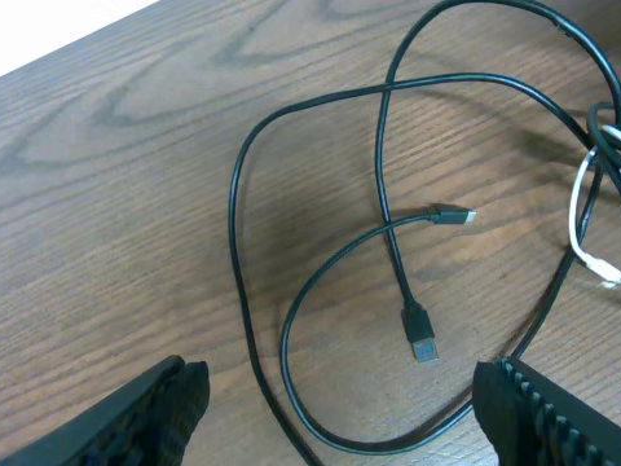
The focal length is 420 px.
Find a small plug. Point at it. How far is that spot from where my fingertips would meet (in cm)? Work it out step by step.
Where the fingertips would meet: at (337, 382), depth ~ 9.5 cm
Small plug: at (414, 315), depth ~ 25.8 cm
Ahead = object depth - fingertip depth = 25.8 - 9.5 = 16.3 cm
Right of the fingertips ~ 4.5 cm
Down from the fingertips ~ 1.6 cm
Total distance = sqrt(ahead**2 + right**2 + down**2) = sqrt(16.3**2 + 4.5**2 + 1.6**2) = 17.0 cm
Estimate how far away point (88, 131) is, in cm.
33.9
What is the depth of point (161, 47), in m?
0.362
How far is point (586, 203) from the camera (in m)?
0.272
